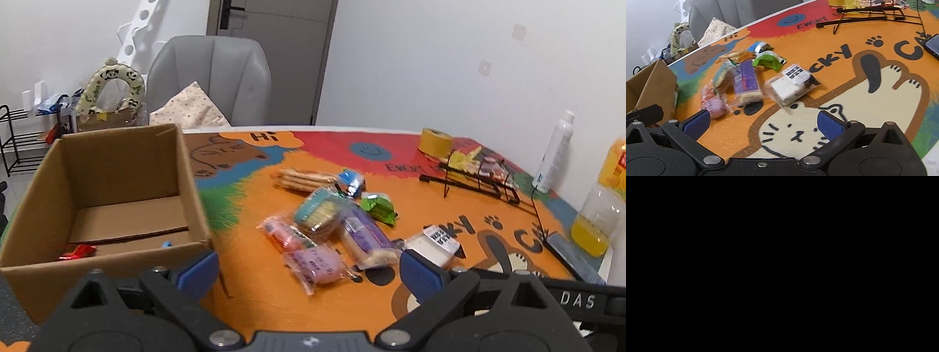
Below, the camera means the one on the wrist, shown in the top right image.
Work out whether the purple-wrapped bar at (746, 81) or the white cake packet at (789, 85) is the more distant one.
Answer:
purple-wrapped bar
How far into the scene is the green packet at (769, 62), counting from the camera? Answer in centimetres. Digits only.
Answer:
33.4
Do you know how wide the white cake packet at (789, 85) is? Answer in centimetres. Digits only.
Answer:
7.2
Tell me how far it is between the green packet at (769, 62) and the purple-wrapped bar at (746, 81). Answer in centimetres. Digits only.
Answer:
6.7
